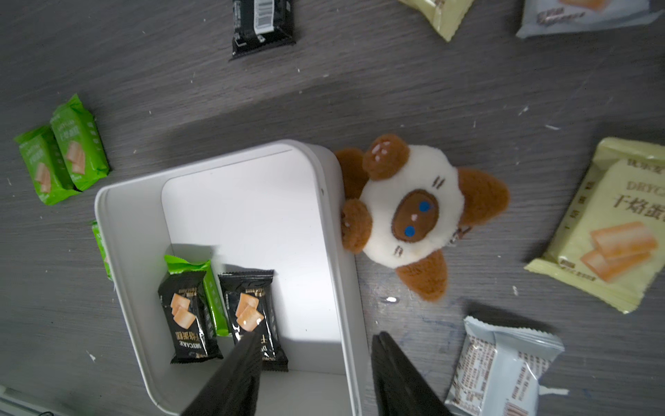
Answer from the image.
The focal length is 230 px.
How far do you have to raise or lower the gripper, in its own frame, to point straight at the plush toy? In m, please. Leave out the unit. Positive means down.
-0.028
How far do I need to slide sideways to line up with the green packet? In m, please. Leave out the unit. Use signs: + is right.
-0.104
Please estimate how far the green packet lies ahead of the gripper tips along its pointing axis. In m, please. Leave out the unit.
0.099
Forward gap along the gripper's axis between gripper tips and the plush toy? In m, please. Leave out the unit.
0.057
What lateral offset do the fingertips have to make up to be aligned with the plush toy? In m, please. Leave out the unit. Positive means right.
+0.048
